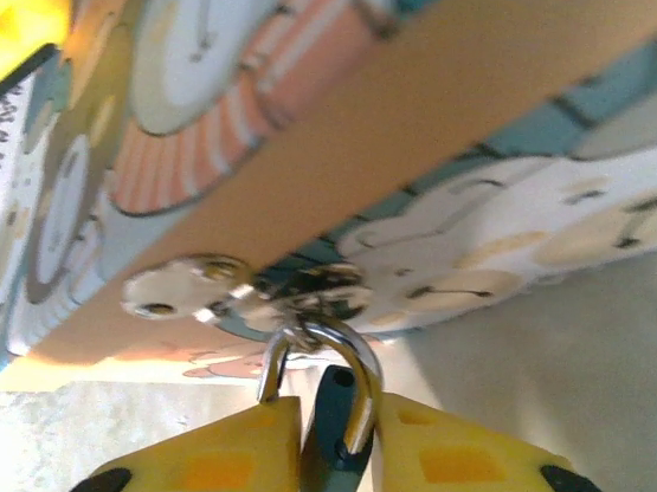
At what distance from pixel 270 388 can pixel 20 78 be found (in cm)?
10.5

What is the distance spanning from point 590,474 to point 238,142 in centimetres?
7.9

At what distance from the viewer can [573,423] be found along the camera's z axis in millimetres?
80

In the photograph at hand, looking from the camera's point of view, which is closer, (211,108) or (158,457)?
(211,108)

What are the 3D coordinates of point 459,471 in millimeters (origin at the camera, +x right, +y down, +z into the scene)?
(20, 35, 71)

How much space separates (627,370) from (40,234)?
10.4 cm

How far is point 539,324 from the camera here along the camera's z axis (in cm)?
8.8

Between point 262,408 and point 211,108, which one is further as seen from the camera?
point 262,408

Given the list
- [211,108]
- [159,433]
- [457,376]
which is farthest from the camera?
[159,433]

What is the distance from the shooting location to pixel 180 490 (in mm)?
61

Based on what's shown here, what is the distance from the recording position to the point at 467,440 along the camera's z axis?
0.235 feet

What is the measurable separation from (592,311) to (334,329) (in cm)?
4.6

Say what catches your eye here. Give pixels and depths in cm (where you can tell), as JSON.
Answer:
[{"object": "metal hasp", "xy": [193, 285]}, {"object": "silvery shackle", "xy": [364, 367], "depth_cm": 8.0}, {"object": "padlock", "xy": [336, 427], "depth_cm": 8.3}]

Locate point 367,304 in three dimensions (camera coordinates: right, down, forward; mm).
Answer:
(7, 10, 84)

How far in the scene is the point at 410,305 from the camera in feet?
0.29

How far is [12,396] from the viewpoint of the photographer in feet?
1.29

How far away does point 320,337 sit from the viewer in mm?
81

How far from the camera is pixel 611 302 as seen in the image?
3.13 inches
